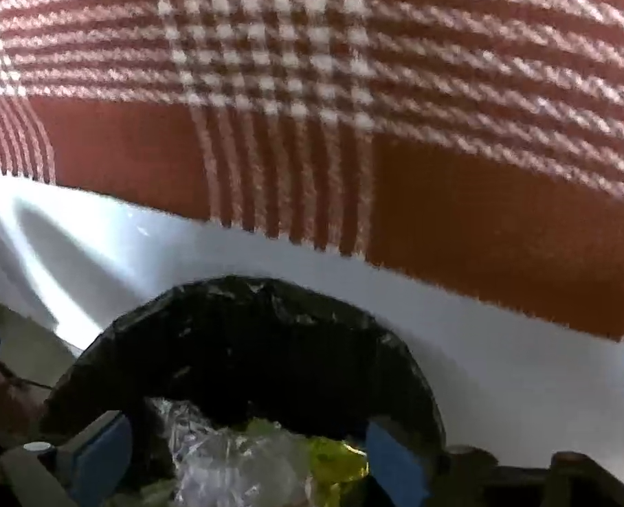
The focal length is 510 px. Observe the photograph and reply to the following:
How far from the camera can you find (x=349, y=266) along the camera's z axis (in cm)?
33.2

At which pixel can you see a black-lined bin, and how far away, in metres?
(260,328), 0.376 metres

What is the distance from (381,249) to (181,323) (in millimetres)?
210

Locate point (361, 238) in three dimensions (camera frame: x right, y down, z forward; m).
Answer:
(0.022, -0.007, 0.229)

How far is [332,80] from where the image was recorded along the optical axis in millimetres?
177

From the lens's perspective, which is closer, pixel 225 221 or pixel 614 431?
pixel 225 221

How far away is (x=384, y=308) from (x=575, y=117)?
0.217m

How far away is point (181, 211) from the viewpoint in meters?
0.274

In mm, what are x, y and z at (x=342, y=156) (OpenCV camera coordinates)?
(13, -39, 203)

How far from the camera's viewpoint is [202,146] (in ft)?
0.776

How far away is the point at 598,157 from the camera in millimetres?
146

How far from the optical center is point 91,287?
1.871 ft

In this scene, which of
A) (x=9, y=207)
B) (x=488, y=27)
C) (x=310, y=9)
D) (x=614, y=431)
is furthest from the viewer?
(x=9, y=207)

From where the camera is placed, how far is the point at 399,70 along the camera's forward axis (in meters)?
0.162

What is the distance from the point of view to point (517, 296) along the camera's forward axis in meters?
0.205

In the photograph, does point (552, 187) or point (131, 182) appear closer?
point (552, 187)

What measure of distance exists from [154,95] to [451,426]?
33.3cm

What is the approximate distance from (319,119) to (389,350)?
19.3 cm
